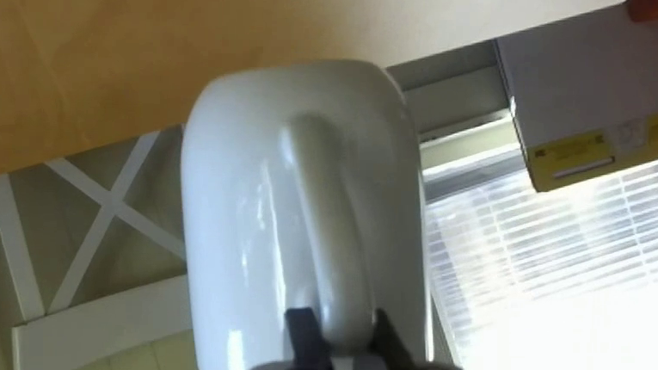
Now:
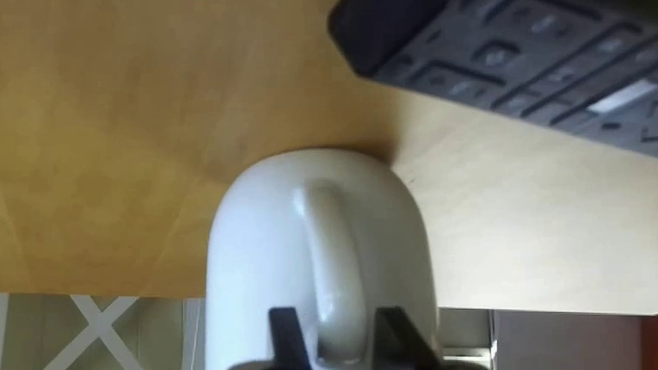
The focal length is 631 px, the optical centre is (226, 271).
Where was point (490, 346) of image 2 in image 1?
[509, 105]
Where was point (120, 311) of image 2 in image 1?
[127, 184]
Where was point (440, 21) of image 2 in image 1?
out of view
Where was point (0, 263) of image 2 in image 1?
out of view
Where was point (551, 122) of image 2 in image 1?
out of view
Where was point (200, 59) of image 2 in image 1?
out of view
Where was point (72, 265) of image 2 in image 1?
out of view
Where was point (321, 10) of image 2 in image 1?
out of view
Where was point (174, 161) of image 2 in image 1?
out of view
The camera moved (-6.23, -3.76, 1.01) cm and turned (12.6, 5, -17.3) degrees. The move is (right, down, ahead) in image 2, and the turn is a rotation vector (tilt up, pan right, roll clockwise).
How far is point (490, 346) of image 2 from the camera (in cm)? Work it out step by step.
Match in image 1: (509, 105)
Lens distortion: small
Corrected for the turn = (509, 105) rotated by (-12.6, -5, 17.3) degrees = (455, 327)
Shift in x = 455 − 490 = -35 px
Pixels from centre = 455 − 226 = 229 px
Depth = (focal length × move right − pixels from centre × move ahead) / shift = (631 × (-6.23) − 229 × 1.01) / (-35) = (-3931.13 − 231.29) / (-35) = -4162.42 / (-35) = 118.9 cm
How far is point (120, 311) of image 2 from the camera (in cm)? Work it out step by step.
Match in image 1: (127, 184)
Lens distortion: small
Corrected for the turn = (127, 184) rotated by (-12.6, -5, 17.3) degrees = (82, 287)
Shift in x = 82 − 120 = -38 px
Pixels from centre = 82 − 226 = -144 px
Depth = (focal length × move right − pixels from centre × move ahead) / shift = (631 × (-6.23) − (-144) × 1.01) / (-38) = (-3931.13 − (-145.44)) / (-38) = -3785.69 / (-38) = 99.6 cm
